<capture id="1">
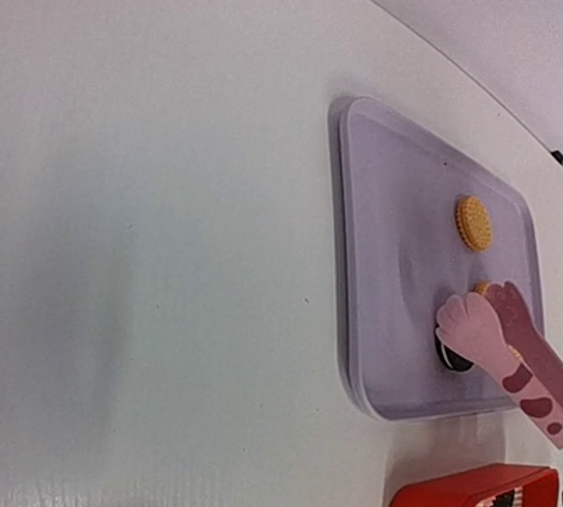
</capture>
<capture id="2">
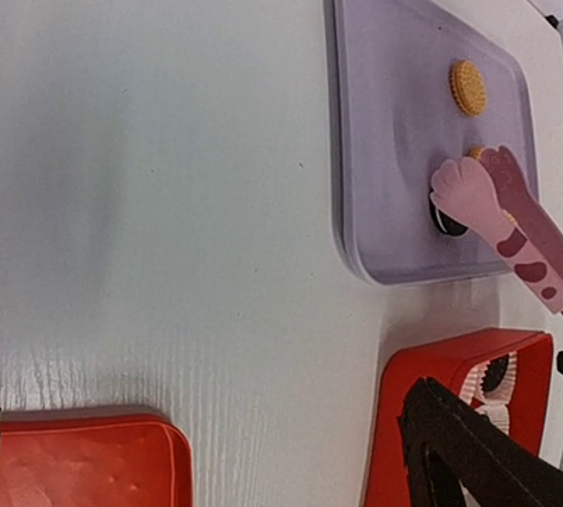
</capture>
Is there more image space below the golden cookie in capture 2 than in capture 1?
yes
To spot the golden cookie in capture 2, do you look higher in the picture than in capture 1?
yes
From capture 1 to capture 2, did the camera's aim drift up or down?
down
